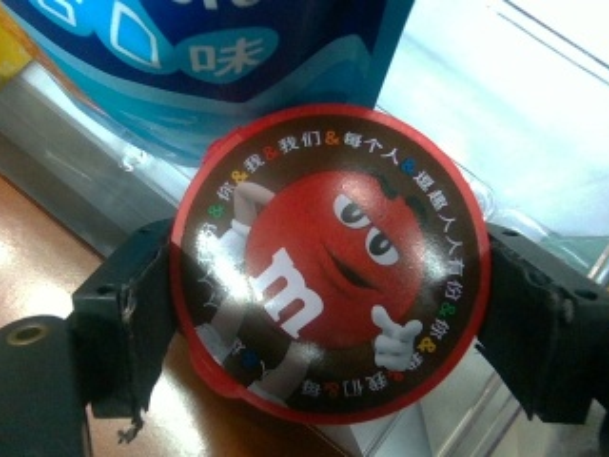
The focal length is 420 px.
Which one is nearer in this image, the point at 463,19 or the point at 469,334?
the point at 469,334

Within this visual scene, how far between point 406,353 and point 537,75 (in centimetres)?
15.5

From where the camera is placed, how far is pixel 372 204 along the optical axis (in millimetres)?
78

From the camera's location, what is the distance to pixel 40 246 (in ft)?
0.33

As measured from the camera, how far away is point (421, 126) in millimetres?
173

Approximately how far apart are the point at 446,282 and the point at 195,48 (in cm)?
5.9

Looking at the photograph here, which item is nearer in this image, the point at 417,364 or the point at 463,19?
the point at 417,364

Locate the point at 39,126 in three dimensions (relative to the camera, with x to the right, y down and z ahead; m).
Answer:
(-0.110, -0.042, 0.163)

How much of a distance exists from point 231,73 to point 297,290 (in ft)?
0.13

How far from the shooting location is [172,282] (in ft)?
0.26

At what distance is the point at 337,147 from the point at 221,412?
0.215 feet

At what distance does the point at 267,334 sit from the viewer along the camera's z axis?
0.253 feet

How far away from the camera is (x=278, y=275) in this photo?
7.8 cm

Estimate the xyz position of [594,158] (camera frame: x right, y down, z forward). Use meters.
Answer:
(0.118, -0.028, 0.175)

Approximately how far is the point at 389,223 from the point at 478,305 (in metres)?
0.02

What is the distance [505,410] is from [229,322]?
11.1cm

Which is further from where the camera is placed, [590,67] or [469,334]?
[590,67]

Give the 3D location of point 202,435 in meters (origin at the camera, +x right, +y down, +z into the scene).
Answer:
(-0.024, 0.048, 0.094)

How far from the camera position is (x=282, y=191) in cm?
7.8

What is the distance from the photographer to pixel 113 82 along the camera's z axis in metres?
0.08

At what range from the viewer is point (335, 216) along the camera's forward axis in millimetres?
78
